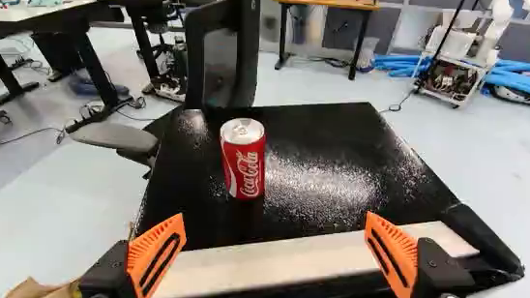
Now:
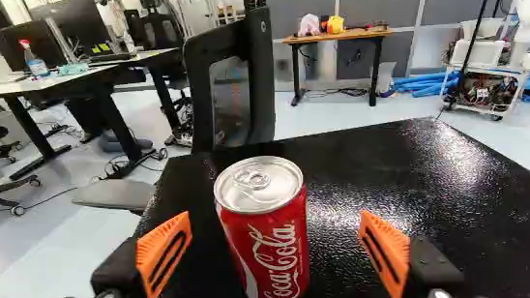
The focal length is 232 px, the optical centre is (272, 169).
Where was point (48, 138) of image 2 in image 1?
[13, 73]
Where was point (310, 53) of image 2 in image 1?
[299, 15]
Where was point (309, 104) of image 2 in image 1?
[293, 69]
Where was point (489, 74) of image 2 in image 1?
[456, 65]
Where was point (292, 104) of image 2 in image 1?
[276, 67]
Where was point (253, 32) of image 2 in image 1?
[244, 9]
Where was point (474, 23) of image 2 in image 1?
[453, 13]
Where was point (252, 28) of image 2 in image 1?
[244, 6]
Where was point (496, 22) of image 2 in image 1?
[474, 15]
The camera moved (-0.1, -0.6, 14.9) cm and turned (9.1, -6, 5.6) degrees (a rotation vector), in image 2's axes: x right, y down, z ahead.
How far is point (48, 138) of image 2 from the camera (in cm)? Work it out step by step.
In image 1: (13, 73)
Lens distortion: too large to triangulate
Depth by eye ~ 277.0 cm
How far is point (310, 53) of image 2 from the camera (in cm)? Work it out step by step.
In image 1: (299, 15)
Lens distortion: small
Corrected for the turn = (299, 15) rotated by (-9.1, 6, -5.6) degrees = (308, 59)
Shift in y = 59 - 53 = 6 px, too small to triangulate
Depth by eye ~ 290.6 cm
